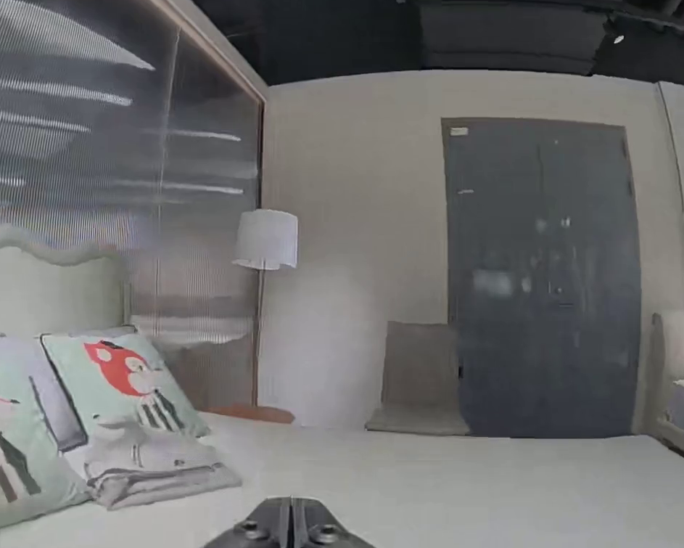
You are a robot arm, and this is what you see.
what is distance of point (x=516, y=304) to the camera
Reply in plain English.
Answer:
The distance between the lens and point (x=516, y=304) is 2.679 metres.
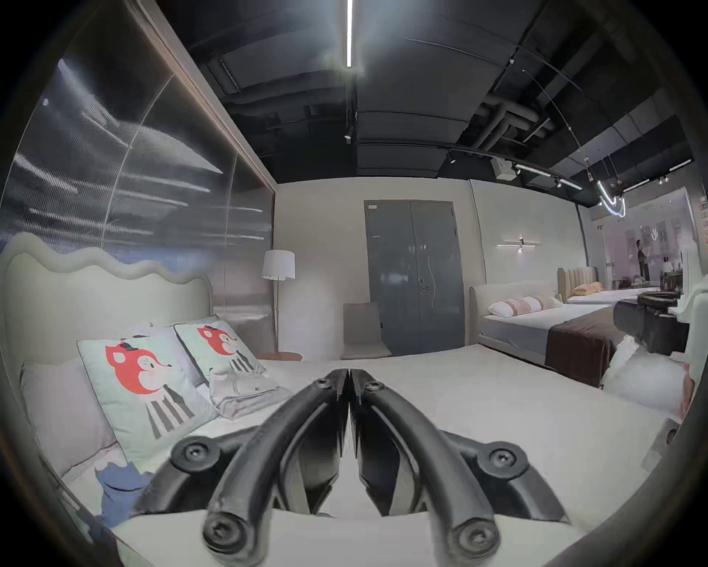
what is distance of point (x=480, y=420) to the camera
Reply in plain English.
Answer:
The distance between the lens and point (x=480, y=420) is 0.485 metres.
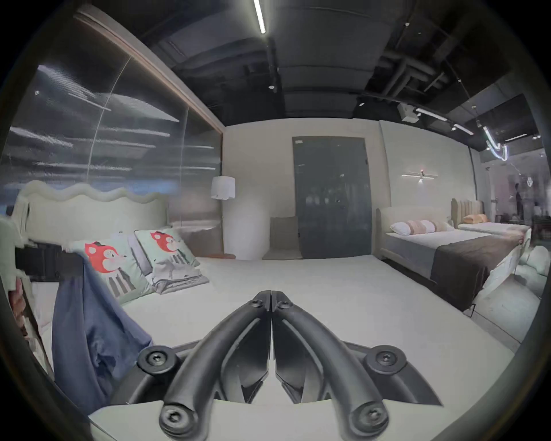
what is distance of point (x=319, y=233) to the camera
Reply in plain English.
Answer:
The distance between the lens and point (x=319, y=233) is 2.841 metres.
